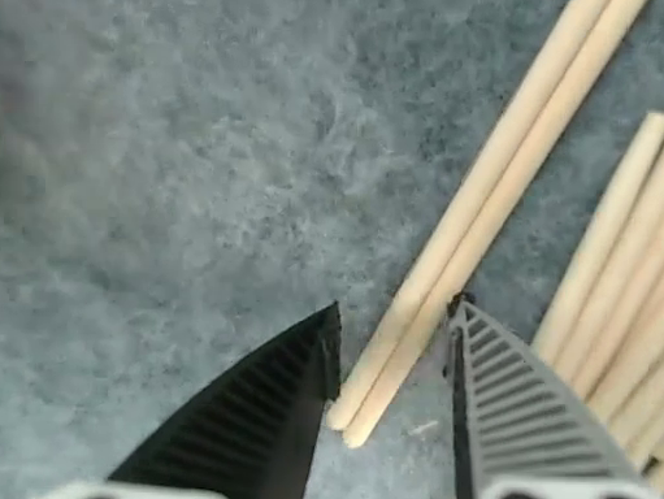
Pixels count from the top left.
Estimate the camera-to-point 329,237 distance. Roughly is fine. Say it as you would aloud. twelve centimetres
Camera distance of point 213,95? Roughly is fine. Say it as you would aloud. eleven centimetres
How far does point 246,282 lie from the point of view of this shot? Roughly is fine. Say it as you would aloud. thirteen centimetres
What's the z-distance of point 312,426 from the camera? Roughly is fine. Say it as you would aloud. twelve centimetres
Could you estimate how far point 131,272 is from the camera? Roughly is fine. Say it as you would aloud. thirteen centimetres
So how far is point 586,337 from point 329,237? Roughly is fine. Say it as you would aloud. six centimetres
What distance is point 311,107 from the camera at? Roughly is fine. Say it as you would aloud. eleven centimetres
